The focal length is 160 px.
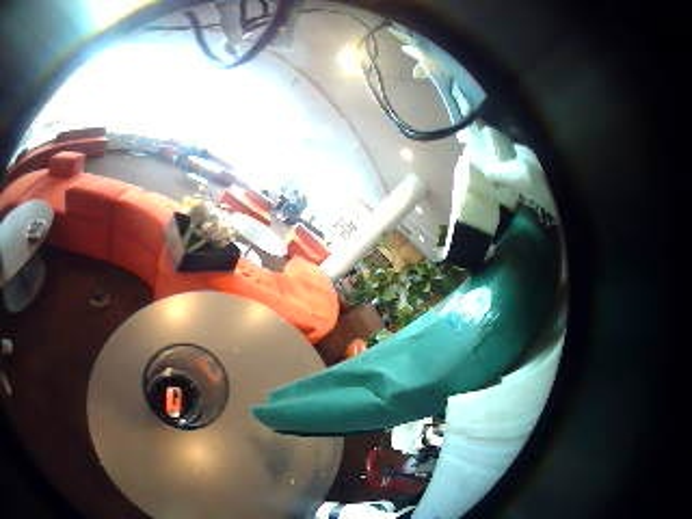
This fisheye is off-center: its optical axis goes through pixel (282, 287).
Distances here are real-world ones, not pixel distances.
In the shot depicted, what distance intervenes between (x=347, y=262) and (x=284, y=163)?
12.335 feet

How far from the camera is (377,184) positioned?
11.850 ft

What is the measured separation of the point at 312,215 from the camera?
220.80 inches

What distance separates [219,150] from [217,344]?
569.5 centimetres

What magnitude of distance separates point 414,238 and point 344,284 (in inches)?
131.97

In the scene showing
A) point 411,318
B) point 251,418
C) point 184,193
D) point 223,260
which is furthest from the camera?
point 184,193

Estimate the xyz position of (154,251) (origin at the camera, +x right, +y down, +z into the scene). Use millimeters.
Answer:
(-873, -251, 929)

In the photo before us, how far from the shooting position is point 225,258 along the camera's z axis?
870mm

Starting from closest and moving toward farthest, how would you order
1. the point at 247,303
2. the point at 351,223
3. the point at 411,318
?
the point at 247,303 → the point at 411,318 → the point at 351,223

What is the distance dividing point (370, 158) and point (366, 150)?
290 mm

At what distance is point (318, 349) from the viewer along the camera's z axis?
80.77 inches

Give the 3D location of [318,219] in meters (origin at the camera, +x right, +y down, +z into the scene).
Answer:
(1.432, -2.576, 5.704)

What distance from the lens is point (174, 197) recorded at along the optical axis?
2237mm

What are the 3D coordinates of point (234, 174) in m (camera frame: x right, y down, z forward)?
(-1.388, -3.442, 4.146)

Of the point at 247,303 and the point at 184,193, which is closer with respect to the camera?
the point at 247,303

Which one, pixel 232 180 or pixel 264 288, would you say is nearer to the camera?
pixel 264 288

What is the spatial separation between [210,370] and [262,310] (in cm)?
50.4

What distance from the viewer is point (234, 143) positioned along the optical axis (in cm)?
365.7

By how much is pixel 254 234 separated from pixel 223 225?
1038 mm

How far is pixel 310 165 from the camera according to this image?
425.0cm

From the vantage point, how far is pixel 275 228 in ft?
14.21

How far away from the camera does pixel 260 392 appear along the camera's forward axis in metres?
0.47
